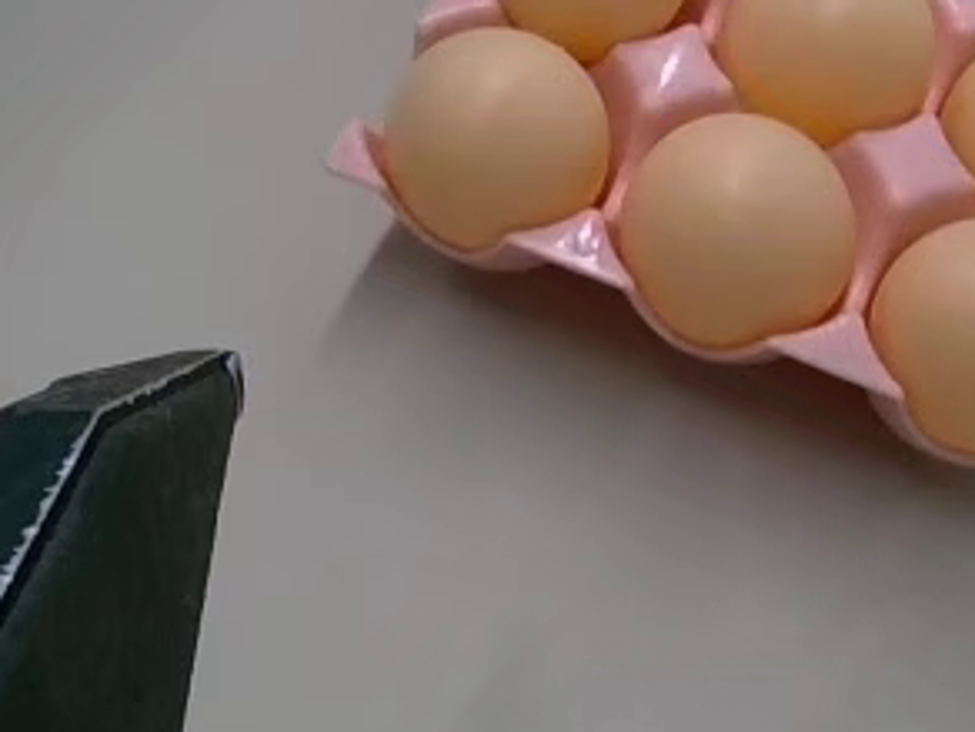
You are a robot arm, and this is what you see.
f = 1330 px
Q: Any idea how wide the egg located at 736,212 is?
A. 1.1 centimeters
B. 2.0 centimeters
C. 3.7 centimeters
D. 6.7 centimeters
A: C. 3.7 centimeters
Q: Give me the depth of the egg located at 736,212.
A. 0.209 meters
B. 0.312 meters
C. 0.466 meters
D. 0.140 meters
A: A. 0.209 meters
